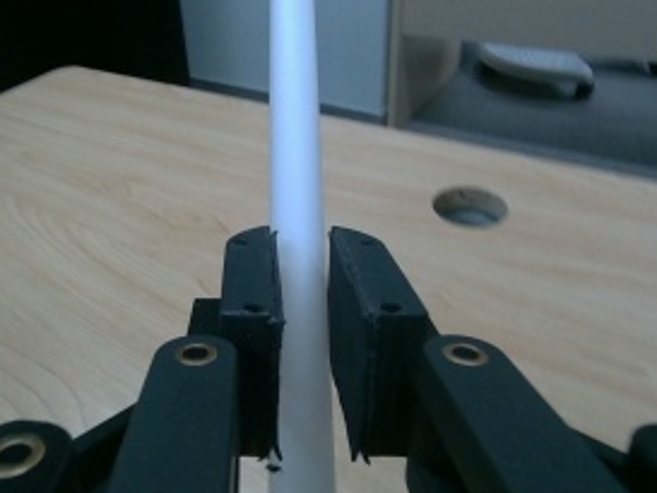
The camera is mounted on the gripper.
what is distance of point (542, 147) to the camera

I'd estimate 155.2 cm.

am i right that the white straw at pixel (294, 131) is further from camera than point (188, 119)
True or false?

false

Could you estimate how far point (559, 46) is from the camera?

Approximately 130.6 cm.

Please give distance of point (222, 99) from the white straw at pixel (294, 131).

I'd say 45.5 cm.

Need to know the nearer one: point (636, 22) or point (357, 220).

I'd say point (357, 220).

